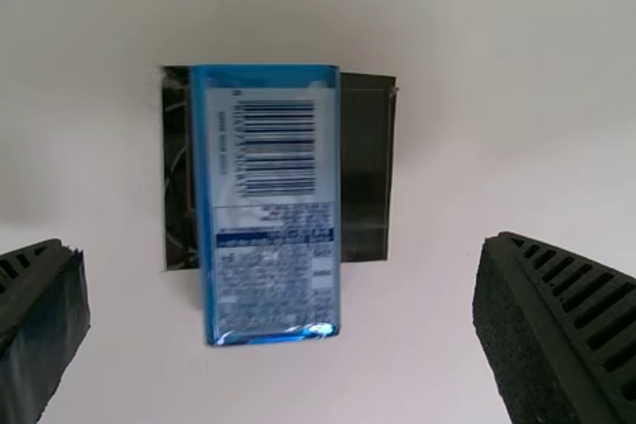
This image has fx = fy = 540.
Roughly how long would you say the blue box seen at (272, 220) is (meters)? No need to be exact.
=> 0.07 meters
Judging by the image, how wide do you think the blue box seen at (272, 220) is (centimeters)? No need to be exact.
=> 4 centimeters
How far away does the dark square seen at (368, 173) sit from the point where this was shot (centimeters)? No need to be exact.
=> 17 centimeters
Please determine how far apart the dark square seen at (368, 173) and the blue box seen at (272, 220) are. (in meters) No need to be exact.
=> 0.04 meters
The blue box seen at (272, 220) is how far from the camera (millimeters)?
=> 143 millimeters
